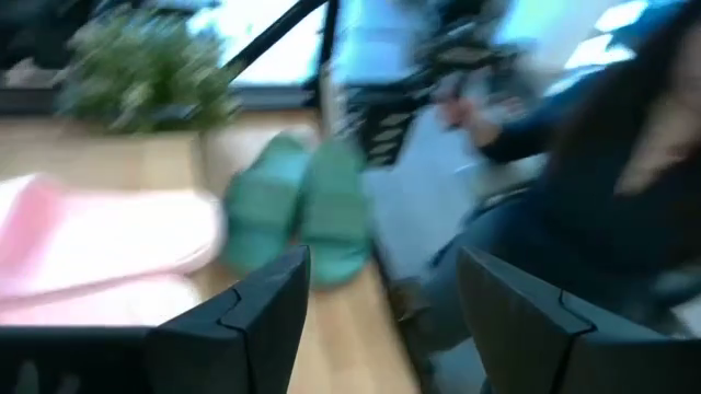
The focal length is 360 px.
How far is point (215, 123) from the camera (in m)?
0.462
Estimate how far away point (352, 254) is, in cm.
49.3
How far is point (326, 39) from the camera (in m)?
0.613
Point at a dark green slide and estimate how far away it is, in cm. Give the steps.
Location: (264, 192)
Endpoints: (226, 196), (295, 211)
Apparent size = sqrt((295 - 226)^2 + (211 - 196)^2) = 71 px
True size ≈ 9.7 cm
Distance from the camera = focal length * true size / apparent size = 360 * 9.7 / 71 = 49.2 cm
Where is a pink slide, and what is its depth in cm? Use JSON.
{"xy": [99, 246], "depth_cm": 28.1}
